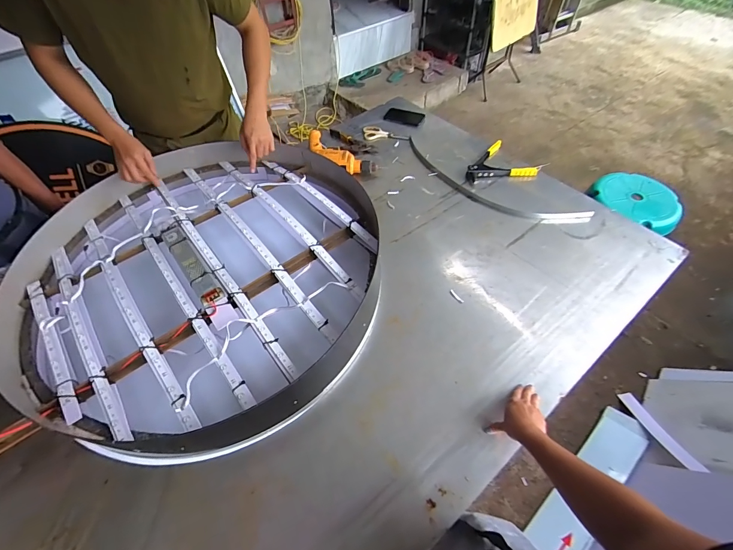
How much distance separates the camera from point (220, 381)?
79.1 cm

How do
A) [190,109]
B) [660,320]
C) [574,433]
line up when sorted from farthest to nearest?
1. [660,320]
2. [574,433]
3. [190,109]

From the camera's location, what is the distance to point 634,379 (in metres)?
1.53

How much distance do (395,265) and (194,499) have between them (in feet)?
2.29

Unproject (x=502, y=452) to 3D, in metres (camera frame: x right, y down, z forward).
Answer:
(0.280, 0.364, 0.708)

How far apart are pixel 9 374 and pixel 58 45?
31.87 inches

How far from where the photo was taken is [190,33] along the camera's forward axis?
899mm

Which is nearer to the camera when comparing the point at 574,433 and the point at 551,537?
the point at 551,537

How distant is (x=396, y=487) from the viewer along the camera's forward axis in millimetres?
672

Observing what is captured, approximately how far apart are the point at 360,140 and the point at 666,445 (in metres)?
1.58

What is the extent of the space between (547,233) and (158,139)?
4.175 ft

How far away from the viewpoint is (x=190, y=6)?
86.5cm

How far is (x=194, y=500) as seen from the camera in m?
0.66

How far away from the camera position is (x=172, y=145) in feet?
3.66

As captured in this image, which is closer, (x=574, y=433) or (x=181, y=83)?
(x=181, y=83)

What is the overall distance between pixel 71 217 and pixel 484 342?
46.47 inches

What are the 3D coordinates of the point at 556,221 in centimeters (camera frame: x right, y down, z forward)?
(61.0, -17.0, 110.6)

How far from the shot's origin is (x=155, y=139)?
1116 millimetres

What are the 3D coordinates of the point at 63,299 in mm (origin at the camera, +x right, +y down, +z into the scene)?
(-722, 58, 823)

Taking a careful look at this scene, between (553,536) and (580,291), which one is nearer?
(580,291)

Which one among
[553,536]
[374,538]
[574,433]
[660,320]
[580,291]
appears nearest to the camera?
[374,538]

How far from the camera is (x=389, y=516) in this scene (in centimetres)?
65.0

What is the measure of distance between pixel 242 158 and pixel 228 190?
177 mm
